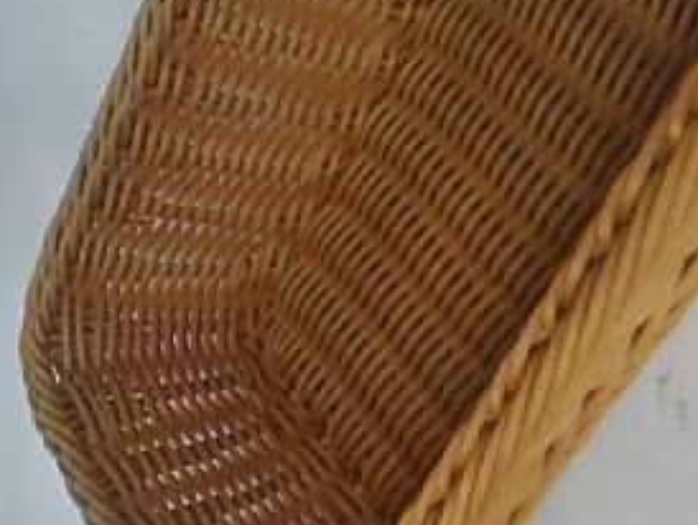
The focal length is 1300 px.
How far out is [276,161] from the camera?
1.380 ft

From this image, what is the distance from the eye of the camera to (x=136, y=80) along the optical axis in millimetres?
378

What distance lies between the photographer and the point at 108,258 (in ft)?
1.350

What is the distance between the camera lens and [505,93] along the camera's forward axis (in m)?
0.381

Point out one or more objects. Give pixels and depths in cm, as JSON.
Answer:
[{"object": "basket", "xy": [627, 284], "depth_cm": 26.7}]

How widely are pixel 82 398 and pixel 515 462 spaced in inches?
6.87

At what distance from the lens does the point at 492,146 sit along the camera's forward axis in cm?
38.3

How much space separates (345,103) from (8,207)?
0.257 metres

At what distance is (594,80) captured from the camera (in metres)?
0.359

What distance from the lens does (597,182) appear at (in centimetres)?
35.6

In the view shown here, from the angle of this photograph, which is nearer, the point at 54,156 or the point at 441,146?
the point at 441,146

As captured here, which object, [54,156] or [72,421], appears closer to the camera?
[72,421]

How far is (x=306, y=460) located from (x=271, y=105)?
0.113 metres

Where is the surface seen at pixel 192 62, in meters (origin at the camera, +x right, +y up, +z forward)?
(-0.046, 0.059, 0.383)

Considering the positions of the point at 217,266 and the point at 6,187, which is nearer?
the point at 217,266

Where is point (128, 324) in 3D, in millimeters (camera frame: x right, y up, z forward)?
(-73, -21, 428)

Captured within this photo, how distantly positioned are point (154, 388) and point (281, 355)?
0.045 m

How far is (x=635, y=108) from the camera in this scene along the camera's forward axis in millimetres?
348
